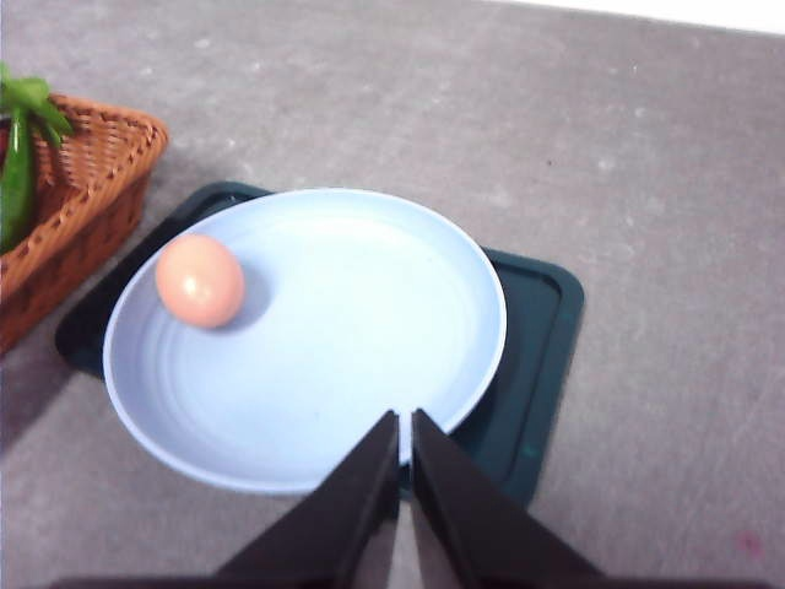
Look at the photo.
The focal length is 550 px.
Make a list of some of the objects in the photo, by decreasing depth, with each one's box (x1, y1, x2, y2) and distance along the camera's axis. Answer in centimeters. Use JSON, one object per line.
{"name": "green pepper", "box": [0, 107, 36, 253], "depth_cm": 33.3}
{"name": "light blue plate", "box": [103, 189, 507, 492], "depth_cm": 31.0}
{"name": "brown wicker basket", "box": [0, 94, 168, 353], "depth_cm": 29.8}
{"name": "orange ball", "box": [156, 234, 245, 328], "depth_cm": 27.6}
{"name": "dark green tray", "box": [55, 183, 584, 507], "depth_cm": 26.2}

